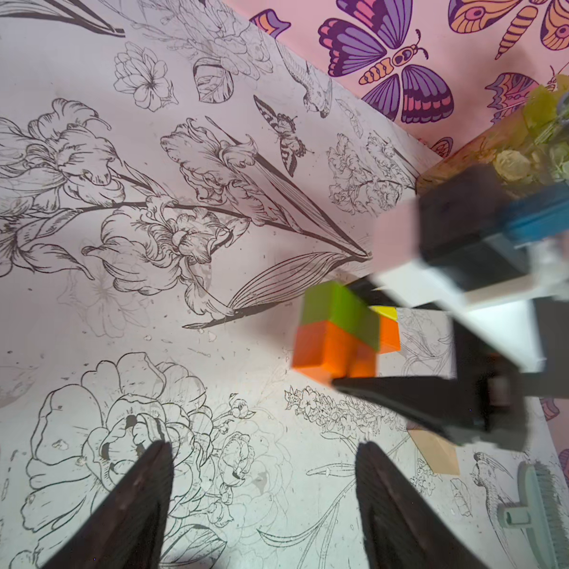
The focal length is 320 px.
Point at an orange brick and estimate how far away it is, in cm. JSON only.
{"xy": [325, 344], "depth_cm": 20.5}
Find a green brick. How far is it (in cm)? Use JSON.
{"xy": [331, 303], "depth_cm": 21.8}
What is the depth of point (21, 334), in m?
0.176
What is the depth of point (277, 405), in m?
0.261
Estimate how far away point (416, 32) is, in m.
0.483
